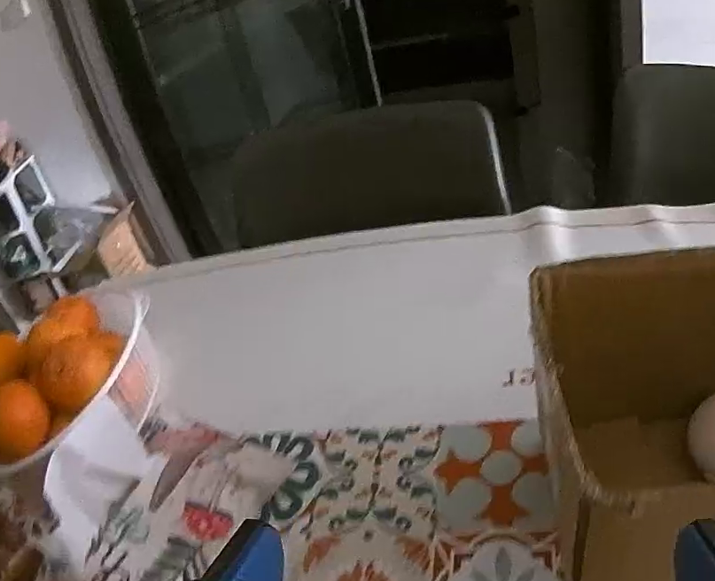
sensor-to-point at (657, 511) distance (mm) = 162
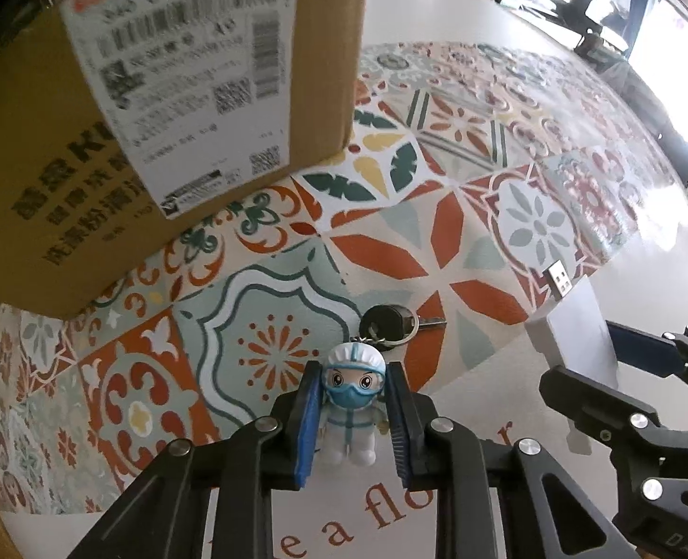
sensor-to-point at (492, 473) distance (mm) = 59
